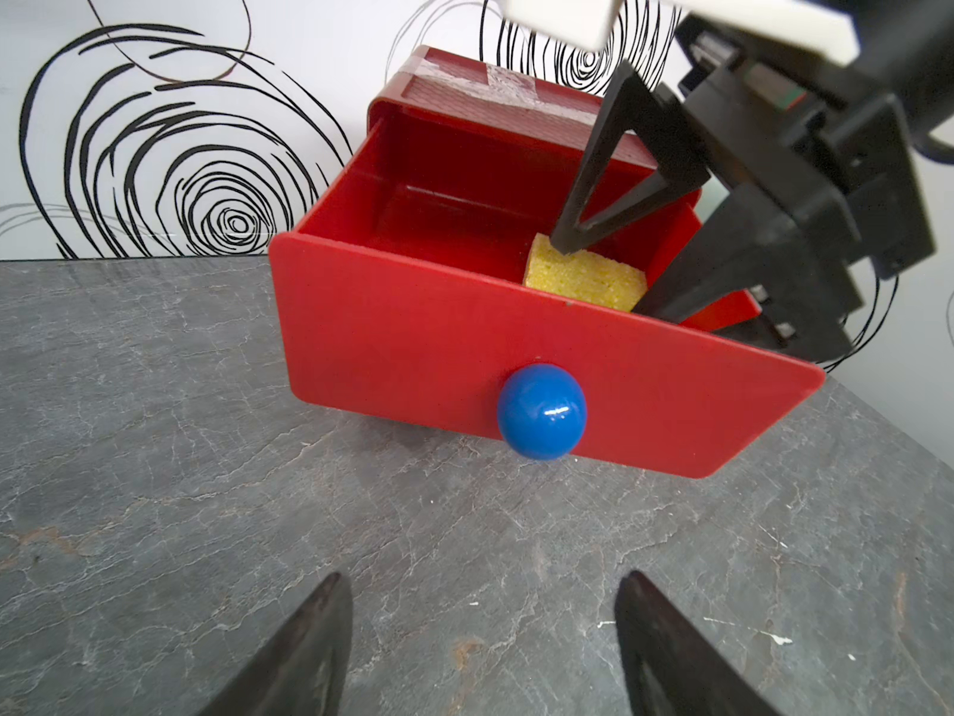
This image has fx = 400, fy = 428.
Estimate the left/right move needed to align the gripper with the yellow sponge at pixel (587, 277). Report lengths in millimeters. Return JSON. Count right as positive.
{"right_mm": 60}
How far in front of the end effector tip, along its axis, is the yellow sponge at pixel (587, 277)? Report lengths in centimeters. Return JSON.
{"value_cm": 16.1}
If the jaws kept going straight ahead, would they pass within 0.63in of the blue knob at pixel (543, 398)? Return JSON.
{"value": false}
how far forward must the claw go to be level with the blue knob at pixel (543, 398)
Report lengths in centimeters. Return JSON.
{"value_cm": 4.6}
